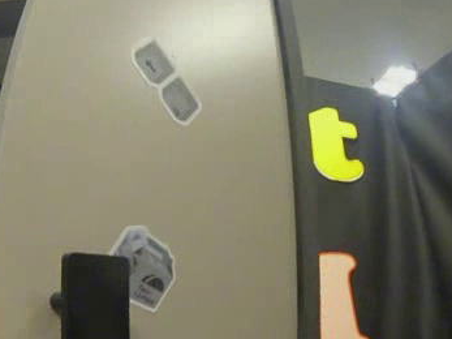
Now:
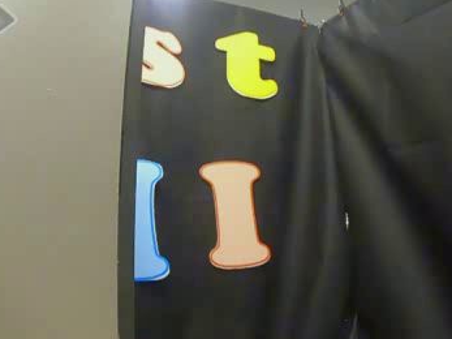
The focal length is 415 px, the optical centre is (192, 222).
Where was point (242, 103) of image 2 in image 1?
[331, 187]
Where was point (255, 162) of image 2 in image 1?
[350, 251]
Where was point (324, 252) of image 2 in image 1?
out of view
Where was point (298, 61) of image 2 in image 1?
[379, 137]
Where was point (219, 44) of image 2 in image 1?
[303, 123]
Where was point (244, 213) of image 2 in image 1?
[343, 306]
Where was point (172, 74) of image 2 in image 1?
hidden
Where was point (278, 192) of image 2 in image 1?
[373, 281]
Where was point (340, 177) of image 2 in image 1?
[435, 258]
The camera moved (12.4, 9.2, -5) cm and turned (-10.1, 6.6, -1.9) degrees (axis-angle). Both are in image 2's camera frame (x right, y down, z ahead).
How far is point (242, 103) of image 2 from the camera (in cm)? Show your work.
In image 1: (331, 187)
Lens distortion: too large to triangulate
Depth ≈ 114.1 cm
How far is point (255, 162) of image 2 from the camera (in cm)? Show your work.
In image 1: (350, 251)
Lens distortion: too large to triangulate
Depth ≈ 111.9 cm
